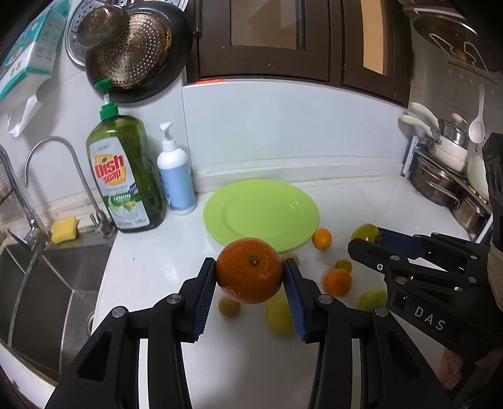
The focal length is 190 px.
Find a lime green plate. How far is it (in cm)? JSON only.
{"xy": [275, 212], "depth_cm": 38.2}
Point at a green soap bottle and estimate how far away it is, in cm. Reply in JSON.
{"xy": [126, 176], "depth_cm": 26.9}
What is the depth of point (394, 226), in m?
0.35
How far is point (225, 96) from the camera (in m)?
0.34
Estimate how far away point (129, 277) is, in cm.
26.3
